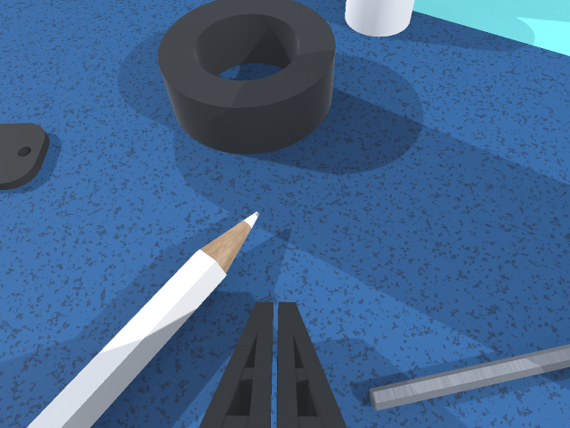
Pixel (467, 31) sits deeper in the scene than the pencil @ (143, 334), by 0.07 meters.
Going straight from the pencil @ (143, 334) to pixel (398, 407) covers 0.06 meters.
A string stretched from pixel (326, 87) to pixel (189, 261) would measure 0.07 meters.
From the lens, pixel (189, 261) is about 0.10 meters away.
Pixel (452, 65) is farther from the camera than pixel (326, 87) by 0.02 meters.
